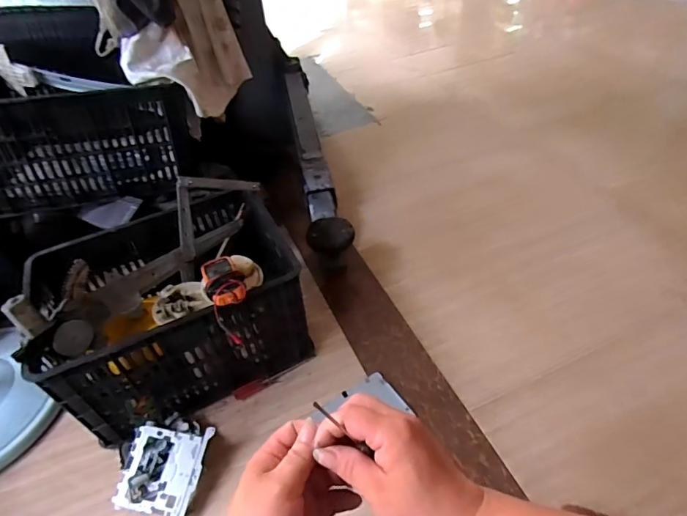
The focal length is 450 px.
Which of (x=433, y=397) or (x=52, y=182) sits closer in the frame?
(x=433, y=397)

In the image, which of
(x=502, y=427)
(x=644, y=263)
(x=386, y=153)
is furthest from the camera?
(x=386, y=153)

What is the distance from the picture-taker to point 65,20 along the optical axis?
42.40 inches

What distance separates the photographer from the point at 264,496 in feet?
1.063

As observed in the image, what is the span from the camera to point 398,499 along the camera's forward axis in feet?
1.015

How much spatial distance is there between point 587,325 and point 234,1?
54.10 inches

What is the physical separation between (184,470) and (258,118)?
1.159 m

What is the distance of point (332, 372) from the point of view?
1024 mm

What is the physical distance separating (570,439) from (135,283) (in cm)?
92.6

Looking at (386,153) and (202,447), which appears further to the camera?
(386,153)

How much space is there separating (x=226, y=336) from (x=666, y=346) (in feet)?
3.228

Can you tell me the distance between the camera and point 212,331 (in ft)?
2.812

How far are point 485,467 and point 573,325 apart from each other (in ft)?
1.498

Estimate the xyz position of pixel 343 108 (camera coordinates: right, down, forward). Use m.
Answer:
(0.002, -0.679, 2.026)

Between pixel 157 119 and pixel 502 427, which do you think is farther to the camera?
pixel 157 119

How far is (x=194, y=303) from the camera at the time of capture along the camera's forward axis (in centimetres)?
88.2

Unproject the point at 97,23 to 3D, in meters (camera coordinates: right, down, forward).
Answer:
(-0.597, -0.568, 1.081)

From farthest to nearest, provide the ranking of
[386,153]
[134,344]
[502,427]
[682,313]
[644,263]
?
1. [386,153]
2. [644,263]
3. [682,313]
4. [502,427]
5. [134,344]

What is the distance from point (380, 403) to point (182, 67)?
40.36 inches

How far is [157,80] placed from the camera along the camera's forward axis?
1069mm

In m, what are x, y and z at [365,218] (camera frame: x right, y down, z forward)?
(0.070, -0.123, 1.401)

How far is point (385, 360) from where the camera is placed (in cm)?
103.4

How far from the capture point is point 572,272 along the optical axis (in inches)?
47.85
